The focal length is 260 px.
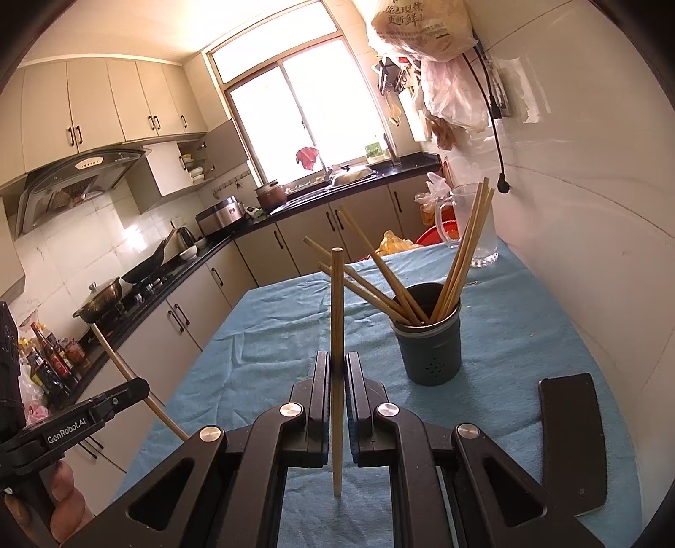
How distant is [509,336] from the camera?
0.288 m

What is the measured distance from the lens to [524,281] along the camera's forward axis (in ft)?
1.176

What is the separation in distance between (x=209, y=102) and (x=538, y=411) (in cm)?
263.5

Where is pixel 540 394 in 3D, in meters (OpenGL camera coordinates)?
(0.222, -0.110, -0.194)

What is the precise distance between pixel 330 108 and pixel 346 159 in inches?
18.09

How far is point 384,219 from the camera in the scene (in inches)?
58.06

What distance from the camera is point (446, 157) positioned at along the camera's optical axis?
107.9 centimetres

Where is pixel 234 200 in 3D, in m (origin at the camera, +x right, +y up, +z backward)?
(-0.699, 0.650, -1.683)

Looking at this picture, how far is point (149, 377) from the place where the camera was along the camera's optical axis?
875 mm

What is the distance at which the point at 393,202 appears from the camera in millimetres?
1412

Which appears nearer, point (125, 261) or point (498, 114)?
point (498, 114)

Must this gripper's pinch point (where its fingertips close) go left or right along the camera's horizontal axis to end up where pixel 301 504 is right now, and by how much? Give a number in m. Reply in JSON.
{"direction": "left", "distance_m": 0.033}

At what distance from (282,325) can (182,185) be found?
5.572ft

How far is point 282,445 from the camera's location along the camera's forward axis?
0.213 feet

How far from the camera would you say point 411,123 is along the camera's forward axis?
1376 mm

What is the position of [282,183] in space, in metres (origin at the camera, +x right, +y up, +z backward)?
(-0.432, 0.938, -2.076)

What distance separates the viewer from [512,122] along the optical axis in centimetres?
38.4

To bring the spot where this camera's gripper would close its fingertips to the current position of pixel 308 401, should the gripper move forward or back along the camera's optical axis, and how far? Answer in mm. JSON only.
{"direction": "back", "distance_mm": 44}

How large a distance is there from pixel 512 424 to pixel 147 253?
205.8cm

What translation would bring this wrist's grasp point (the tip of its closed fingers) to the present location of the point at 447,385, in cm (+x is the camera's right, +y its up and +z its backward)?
(13.6, -7.6, -14.5)

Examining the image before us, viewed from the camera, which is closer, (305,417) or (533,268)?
(305,417)

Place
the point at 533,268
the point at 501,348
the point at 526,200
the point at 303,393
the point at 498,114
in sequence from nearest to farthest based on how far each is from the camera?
the point at 303,393 → the point at 501,348 → the point at 498,114 → the point at 526,200 → the point at 533,268

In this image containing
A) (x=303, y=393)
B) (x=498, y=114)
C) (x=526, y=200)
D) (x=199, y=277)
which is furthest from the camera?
(x=199, y=277)

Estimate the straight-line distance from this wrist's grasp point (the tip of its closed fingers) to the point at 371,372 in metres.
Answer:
0.229

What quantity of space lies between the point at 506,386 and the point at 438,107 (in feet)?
2.214

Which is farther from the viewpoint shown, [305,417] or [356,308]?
[356,308]

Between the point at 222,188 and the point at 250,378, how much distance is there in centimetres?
213.7
